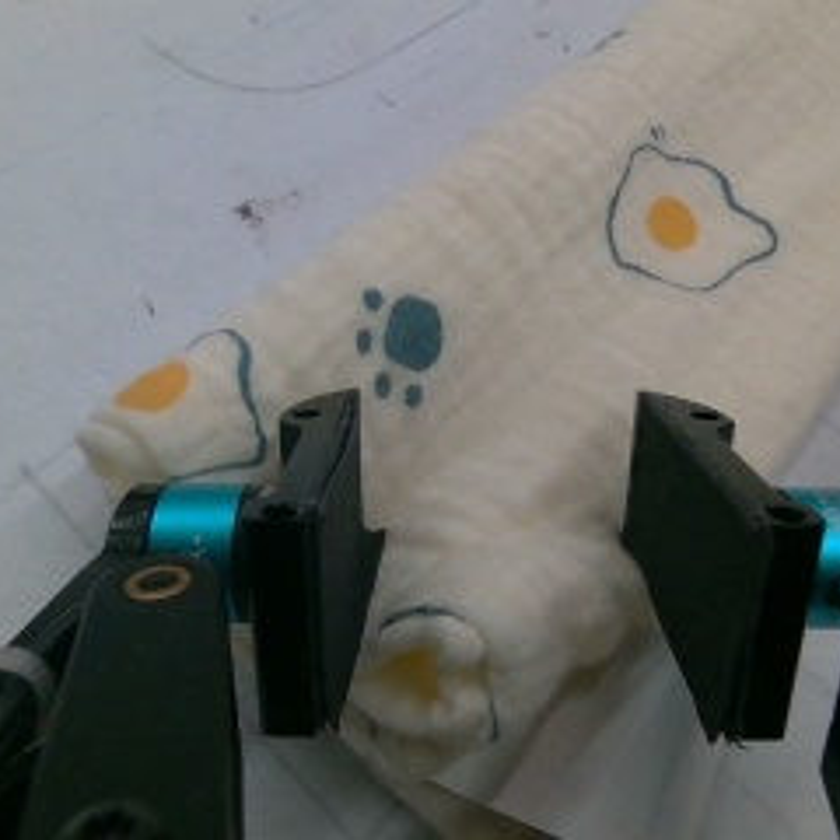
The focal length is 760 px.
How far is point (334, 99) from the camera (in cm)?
16.1
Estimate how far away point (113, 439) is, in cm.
8.7
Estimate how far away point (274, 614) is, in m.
0.070
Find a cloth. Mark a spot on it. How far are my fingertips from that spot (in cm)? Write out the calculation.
Where the fingertips would meet: pixel (492, 463), depth ≈ 11.2 cm
Cloth: pixel (666, 236), depth ≈ 12.9 cm
Forward = object depth - fingertip depth = 12.9 - 11.2 = 1.7 cm
Right of the fingertips ≈ 3.1 cm
Down from the fingertips ≈ -3.8 cm
Total distance = sqrt(forward^2 + right^2 + down^2) = sqrt(1.7^2 + 3.1^2 + (-3.8)^2) = 5.2 cm
